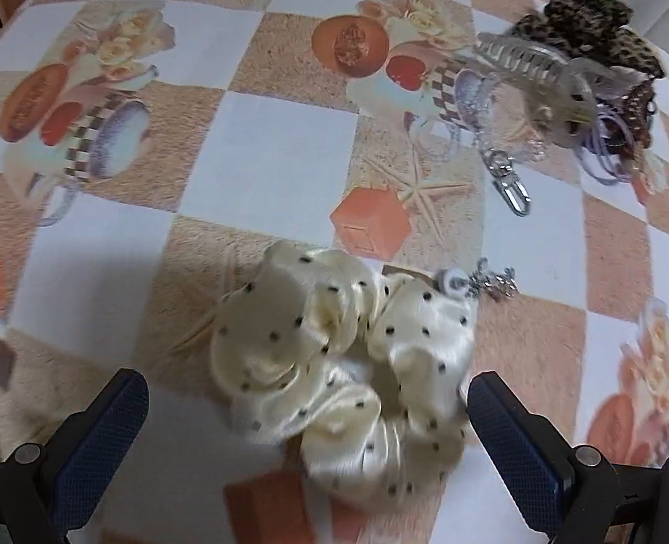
Prompt: Is distance camera to the point at (399, 209) smaller than 0.3 m?
Response: yes

Prompt: Find the distance between the little silver charm at (488, 282) and the camera.
Response: about 0.153 m

Prompt: Check: the table at (277, 150) nearer than 0.082 m to camera?
Response: no

Prompt: Tell me the distance between the camera and the point at (407, 86).
Response: about 0.175 m

Prompt: The point at (11, 279) or the silver clasp at (511, 195): which one is nearer the camera?
Response: the point at (11, 279)

